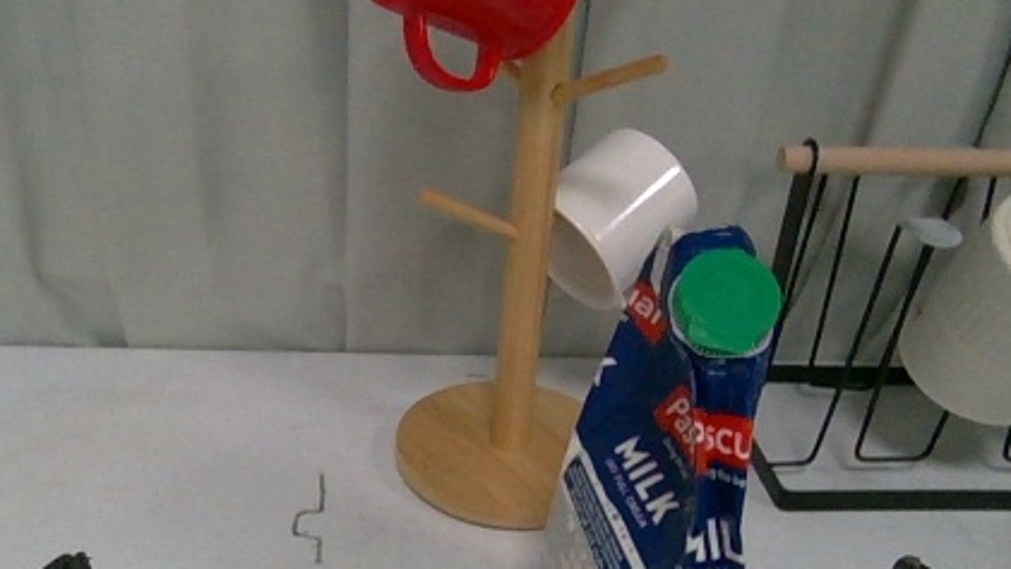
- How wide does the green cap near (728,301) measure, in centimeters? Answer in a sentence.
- The estimated width of the green cap near (728,301) is 3.1 centimeters.
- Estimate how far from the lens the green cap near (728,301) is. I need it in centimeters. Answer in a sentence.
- The green cap near (728,301) has a depth from the camera of 28.1 centimeters.
